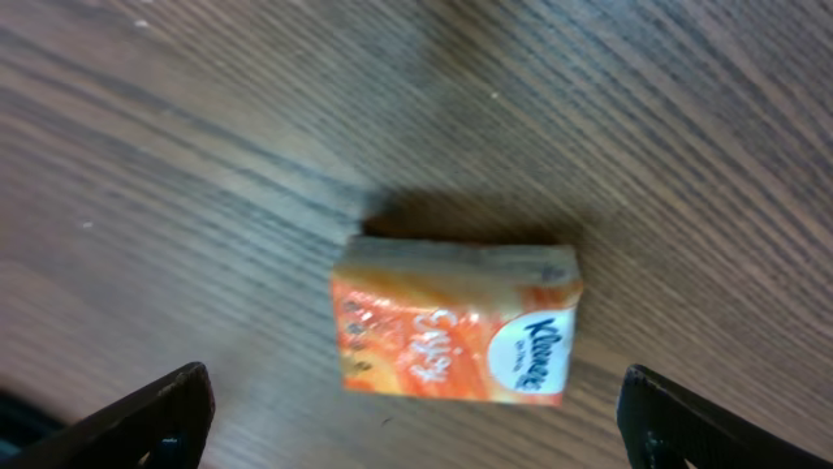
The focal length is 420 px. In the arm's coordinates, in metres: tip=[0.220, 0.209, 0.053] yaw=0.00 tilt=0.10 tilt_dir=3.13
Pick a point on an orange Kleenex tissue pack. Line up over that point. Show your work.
Orange Kleenex tissue pack: at (457, 325)
Going straight down, the gripper lands at: (423, 313)
Offset right in the image ≈ 0.010 m
Offset up in the image ≈ -0.003 m
Image right, in the arm's axes = (cos(yaw), sin(yaw)) = (cos(0.00), sin(0.00)) = (1.000, 0.000)
Image up, in the arm's axes = (-sin(yaw), cos(yaw)) = (0.000, 1.000)
Move = offset right · image right + offset up · image up = 0.010 · (1.000, 0.000) + (-0.003) · (0.000, 1.000) = (0.010, -0.003) m
Goal = tip + move = (0.220, 0.209) + (0.010, -0.003) = (0.230, 0.206) m
Distance to move = √(0.010² + (-0.003)²) = 0.010 m
Lined up before moving (within 0.02 m)? 0.010 < 0.02, so yes
